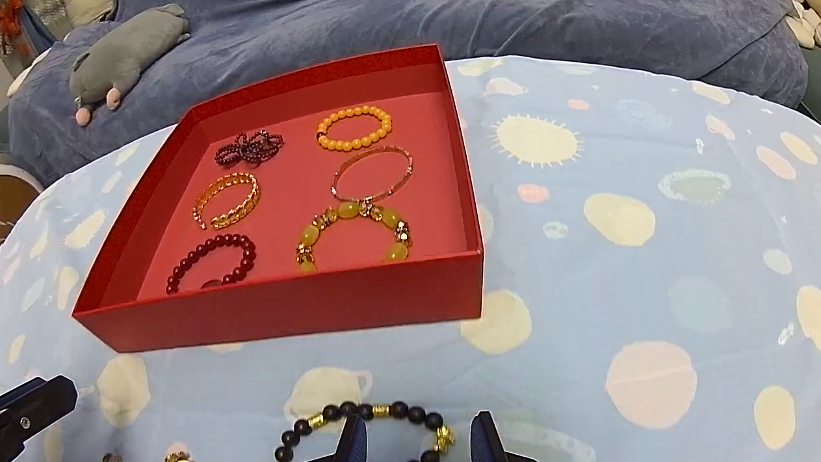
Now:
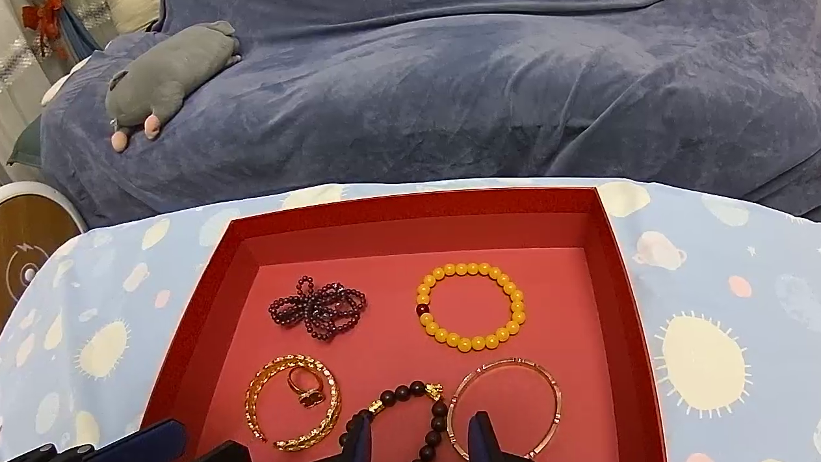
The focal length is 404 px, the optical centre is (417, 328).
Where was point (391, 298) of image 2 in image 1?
[301, 138]
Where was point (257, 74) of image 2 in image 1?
[205, 45]
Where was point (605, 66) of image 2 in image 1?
[507, 3]
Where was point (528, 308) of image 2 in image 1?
[394, 123]
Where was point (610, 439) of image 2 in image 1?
[451, 179]
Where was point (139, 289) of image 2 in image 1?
[115, 187]
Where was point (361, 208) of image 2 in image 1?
[279, 83]
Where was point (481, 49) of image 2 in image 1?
[398, 1]
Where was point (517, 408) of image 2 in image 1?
[381, 171]
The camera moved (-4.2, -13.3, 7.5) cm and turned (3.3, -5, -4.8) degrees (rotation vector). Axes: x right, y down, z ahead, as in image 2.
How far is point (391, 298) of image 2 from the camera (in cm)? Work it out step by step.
In image 1: (301, 138)
Lens distortion: too large to triangulate
Estimated depth ~ 24.8 cm
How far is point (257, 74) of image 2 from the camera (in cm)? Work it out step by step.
In image 1: (205, 45)
Lens distortion: too large to triangulate
Estimated depth ~ 75.6 cm
